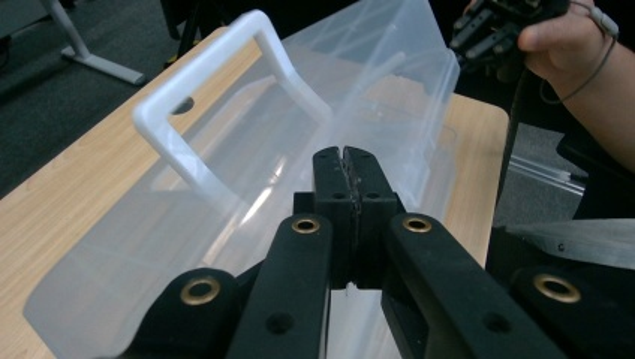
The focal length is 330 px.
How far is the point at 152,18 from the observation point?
1900mm

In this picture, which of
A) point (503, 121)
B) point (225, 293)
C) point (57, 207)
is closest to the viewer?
point (225, 293)

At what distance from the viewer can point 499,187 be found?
19.98 inches

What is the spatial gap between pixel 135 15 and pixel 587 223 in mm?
2311

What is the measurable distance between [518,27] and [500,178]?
0.283 meters

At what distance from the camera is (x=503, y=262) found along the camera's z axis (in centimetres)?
46.8

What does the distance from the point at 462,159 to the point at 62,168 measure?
0.587m

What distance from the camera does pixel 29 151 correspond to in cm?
128.6

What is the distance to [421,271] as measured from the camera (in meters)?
0.062

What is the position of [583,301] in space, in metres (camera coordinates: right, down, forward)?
(0.045, 0.021, 0.055)

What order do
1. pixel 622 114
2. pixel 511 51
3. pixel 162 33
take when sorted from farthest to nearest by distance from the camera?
pixel 162 33, pixel 622 114, pixel 511 51

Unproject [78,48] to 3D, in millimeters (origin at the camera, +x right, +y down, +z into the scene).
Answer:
(-1143, -628, 1547)

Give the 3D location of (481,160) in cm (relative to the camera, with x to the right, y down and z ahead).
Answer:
(25.3, -2.7, 49.3)

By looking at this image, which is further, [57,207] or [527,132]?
[527,132]

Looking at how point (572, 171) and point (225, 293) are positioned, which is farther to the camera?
point (572, 171)

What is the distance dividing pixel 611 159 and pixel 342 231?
528 millimetres

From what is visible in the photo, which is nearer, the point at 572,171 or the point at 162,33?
the point at 572,171

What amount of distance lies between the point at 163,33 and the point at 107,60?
36.2 centimetres

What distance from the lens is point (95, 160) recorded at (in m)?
0.468

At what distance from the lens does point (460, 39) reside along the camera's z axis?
1.020 feet

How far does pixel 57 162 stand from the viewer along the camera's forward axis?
465 millimetres

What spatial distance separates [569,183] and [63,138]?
203.8 centimetres

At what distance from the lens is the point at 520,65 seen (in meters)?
0.322
